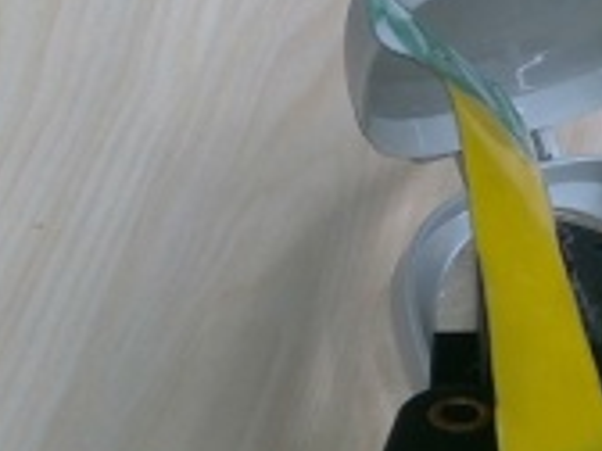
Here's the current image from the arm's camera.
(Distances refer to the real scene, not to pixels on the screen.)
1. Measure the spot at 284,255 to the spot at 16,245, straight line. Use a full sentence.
The straight-line distance between the spot at 284,255 and the spot at 16,245 is 3.5 inches.
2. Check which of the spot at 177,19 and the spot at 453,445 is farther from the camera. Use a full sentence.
Between the spot at 453,445 and the spot at 177,19, the one that lies farther from the camera is the spot at 177,19.
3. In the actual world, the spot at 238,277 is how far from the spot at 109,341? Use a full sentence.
distance from the spot at 238,277 to the spot at 109,341 is roughly 1.8 inches
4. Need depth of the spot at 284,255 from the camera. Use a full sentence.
The z-distance from the camera to the spot at 284,255 is 11.2 inches.
